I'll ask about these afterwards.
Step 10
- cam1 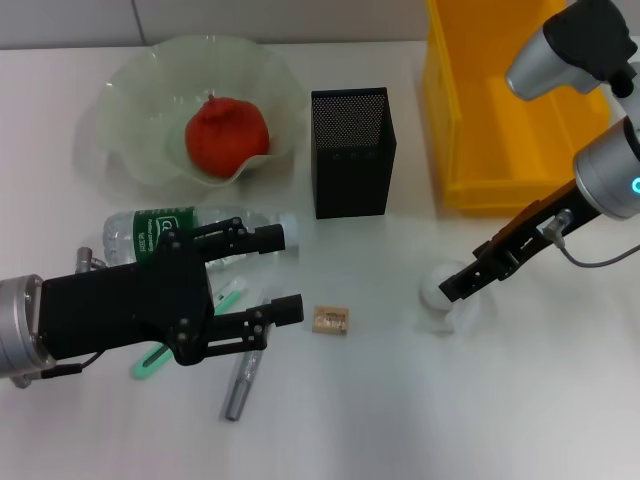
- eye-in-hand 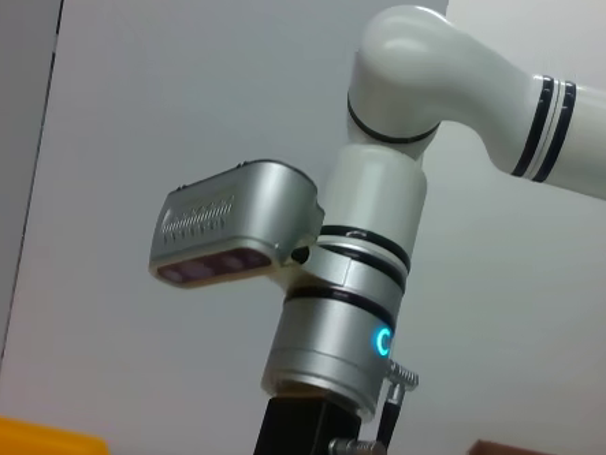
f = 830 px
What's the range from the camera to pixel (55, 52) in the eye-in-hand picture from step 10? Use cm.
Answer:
about 87 centimeters
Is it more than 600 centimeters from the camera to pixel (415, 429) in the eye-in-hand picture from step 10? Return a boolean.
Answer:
false
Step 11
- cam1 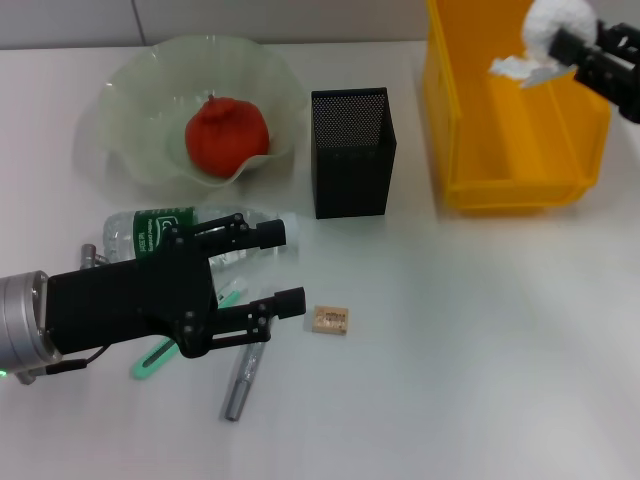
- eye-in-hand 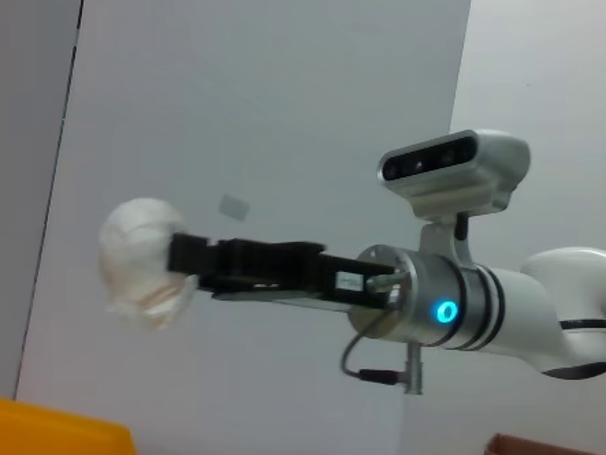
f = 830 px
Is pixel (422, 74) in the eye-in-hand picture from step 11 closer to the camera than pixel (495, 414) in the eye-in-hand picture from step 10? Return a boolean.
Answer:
true
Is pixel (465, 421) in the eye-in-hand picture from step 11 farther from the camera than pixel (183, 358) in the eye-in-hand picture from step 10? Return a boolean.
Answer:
true
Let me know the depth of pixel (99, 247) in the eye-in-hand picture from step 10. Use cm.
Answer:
about 86 centimeters
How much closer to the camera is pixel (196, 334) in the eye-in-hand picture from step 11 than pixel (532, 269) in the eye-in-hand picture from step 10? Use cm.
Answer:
168 centimeters
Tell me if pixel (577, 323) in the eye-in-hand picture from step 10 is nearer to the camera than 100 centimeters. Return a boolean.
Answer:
false
